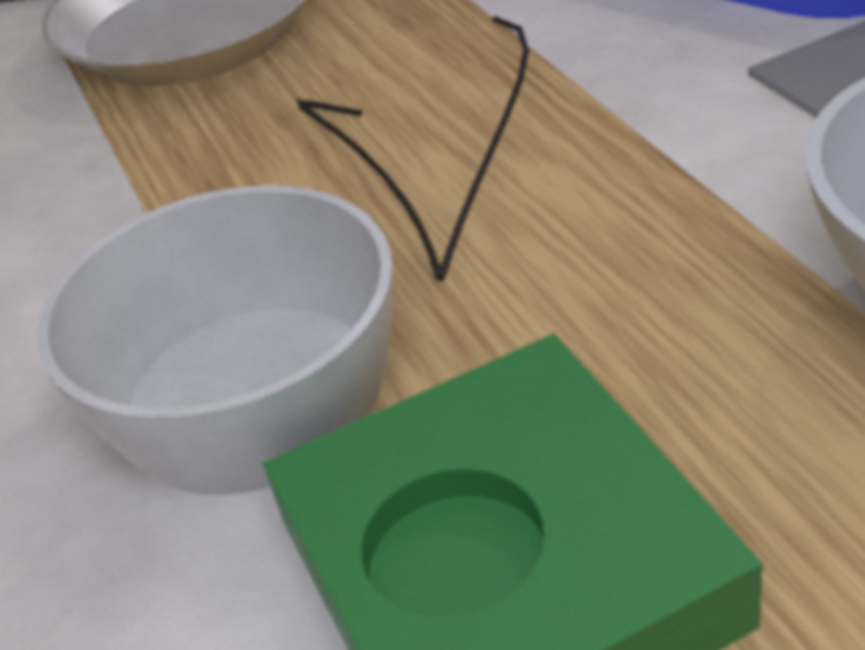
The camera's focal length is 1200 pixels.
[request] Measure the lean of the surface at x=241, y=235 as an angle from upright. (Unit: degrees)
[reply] 12°
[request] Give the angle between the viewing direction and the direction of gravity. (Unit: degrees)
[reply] 50°
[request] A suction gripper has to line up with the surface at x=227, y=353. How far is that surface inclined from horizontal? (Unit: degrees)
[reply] 0°
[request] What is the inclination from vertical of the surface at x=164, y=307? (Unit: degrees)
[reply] 16°
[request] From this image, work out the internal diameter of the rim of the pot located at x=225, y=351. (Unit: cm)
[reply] 10.8 cm
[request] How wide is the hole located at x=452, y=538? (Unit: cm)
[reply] 5.0 cm
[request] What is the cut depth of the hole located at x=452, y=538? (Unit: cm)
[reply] 1.2 cm
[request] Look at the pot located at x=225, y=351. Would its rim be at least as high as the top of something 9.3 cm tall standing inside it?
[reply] no
